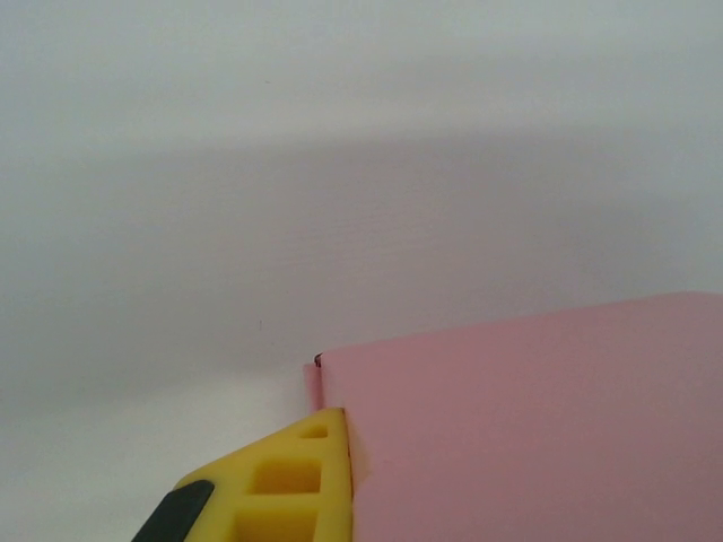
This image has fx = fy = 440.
How far would I have to move to get from the point at column 216, row 326 to the point at column 110, row 318 in a straight line?
A) 7 centimeters
B) 4 centimeters
C) 3 centimeters
D) 2 centimeters
Answer: B)
How far would I have to move to get from the point at column 160, row 241 to the point at column 272, row 265 in a straight line?
A) 32 centimeters
B) 17 centimeters
C) 9 centimeters
D) 5 centimeters
Answer: D)
How far would I have to move to get from the point at column 67, row 522 to the point at column 505, row 157 in a straight line?
A) 13 centimeters
B) 25 centimeters
Answer: B)
What is the distance between the camera and the point at column 216, row 326?
A) 19 centimeters
B) 60 centimeters
C) 10 centimeters
D) 33 centimeters
Answer: A)
Which is further off, the point at column 505, row 157 or the point at column 272, row 265?
A) the point at column 505, row 157
B) the point at column 272, row 265
Answer: A)
What's the range from the camera to the point at column 67, row 522?
A) 16 centimeters
B) 8 centimeters
C) 33 centimeters
Answer: A)
Can you tell me whether the point at column 160, row 241 or the point at column 676, row 166 is closer to the camera?
A) the point at column 160, row 241
B) the point at column 676, row 166
Answer: A)
what is distance of the point at column 110, row 318 to the camera
A) 33 centimeters
B) 18 centimeters
Answer: B)
